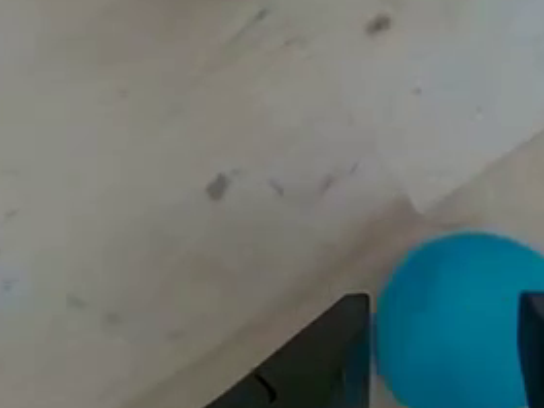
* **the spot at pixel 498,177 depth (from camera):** 12 cm.
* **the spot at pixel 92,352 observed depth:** 11 cm.
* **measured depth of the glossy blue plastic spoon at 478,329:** 11 cm.
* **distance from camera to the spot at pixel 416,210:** 12 cm.
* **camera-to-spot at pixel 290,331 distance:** 11 cm.
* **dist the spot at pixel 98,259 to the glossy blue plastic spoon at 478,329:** 7 cm.
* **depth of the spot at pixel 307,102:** 12 cm.
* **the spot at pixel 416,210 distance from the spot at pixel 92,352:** 6 cm.
